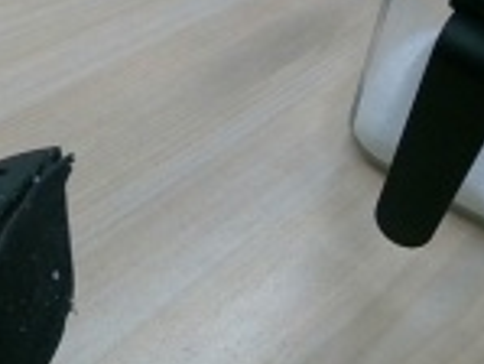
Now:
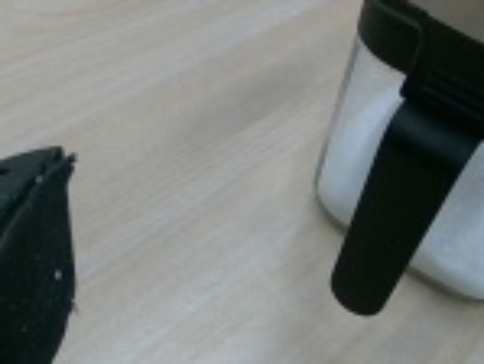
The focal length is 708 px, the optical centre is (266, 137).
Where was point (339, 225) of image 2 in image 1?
[377, 164]
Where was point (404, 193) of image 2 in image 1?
[456, 108]
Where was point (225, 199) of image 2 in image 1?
[258, 141]
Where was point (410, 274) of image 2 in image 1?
[454, 211]
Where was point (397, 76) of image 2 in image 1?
out of view
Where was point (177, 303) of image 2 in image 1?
[213, 243]
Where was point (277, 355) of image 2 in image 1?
[320, 293]
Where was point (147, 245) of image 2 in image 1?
[180, 186]
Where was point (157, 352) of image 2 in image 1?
[196, 291]
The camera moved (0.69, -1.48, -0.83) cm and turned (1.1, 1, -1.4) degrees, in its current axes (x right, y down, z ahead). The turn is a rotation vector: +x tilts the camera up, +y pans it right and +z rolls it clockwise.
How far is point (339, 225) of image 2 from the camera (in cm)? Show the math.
In image 1: (377, 164)
Lens distortion: small
Corrected for the turn = (377, 164) rotated by (-1.1, -1, 1.4) degrees = (364, 180)
Parallax in y = 180 - 225 = -45 px
Pixels from centre = 180 - 137 = 43 px
Depth = (focal length × move down - pixels from centre × move ahead) / parallax = (708 × (-1.48) - 43 × (-0.83)) / (-45) = (-1047.84 - (-35.69)) / (-45) = -1012.15 / (-45) = 22.5 cm
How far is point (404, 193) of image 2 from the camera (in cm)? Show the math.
In image 1: (456, 108)
Lens distortion: small
Corrected for the turn = (456, 108) rotated by (-1.1, -1, 1.4) degrees = (443, 126)
Parallax in y = 126 - 193 = -67 px
Pixels from centre = 126 - 137 = -11 px
Depth = (focal length × move down - pixels from centre × move ahead) / parallax = (708 × (-1.48) - (-11) × (-0.83)) / (-67) = (-1047.84 - 9.13) / (-67) = -1056.97 / (-67) = 15.8 cm
